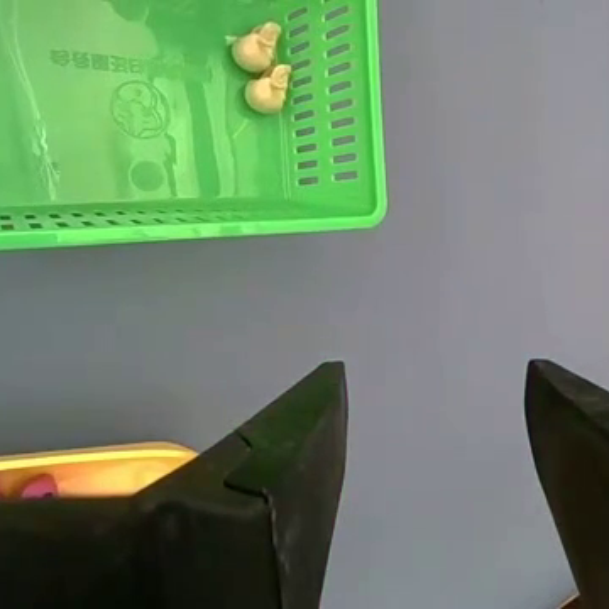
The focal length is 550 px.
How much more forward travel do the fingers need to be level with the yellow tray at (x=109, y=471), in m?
around 0.074 metres
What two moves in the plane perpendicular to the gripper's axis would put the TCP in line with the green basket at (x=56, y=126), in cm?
left by 12.8 centimetres, up by 4.6 centimetres
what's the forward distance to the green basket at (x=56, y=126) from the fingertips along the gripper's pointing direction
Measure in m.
around 0.110 metres
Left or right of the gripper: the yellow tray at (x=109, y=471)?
left
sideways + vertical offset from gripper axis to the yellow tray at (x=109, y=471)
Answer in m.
left by 0.113 metres, down by 0.076 metres
